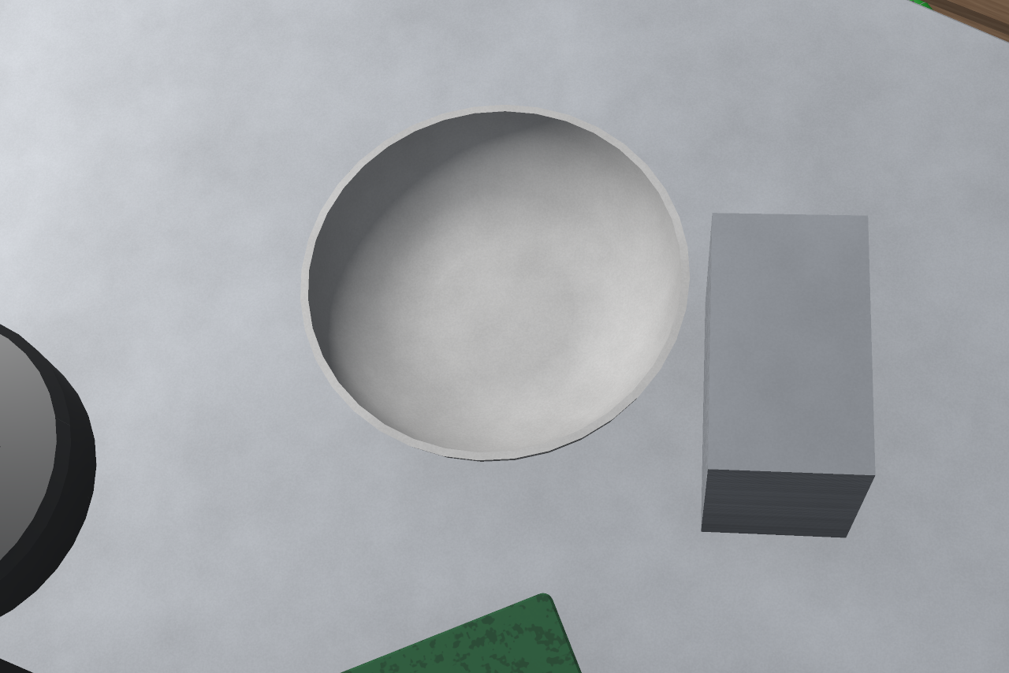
the bowl located at x=495, y=283 distance to camera (centimetres):
58.3
the block located at x=787, y=375 camera depth (centimetres):
47.8
the spot at pixel x=526, y=352 distance from viewpoint (centimetres):
57.0
camera range gap the spot at pixel x=481, y=246 over the spot at pixel x=759, y=414 (centimetres):
11.6
depth reading for the spot at pixel x=995, y=336 (centimetres):
55.8
depth of the spot at pixel x=798, y=533 (centimetres):
53.3
estimated 3D distance, the bowl located at x=495, y=283 to the block located at x=787, y=375 (centimetres):
14.7
